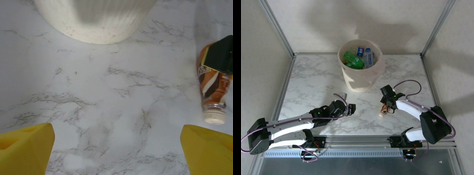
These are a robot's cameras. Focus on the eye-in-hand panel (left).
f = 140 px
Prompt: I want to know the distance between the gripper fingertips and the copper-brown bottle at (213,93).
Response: Around 24.6cm

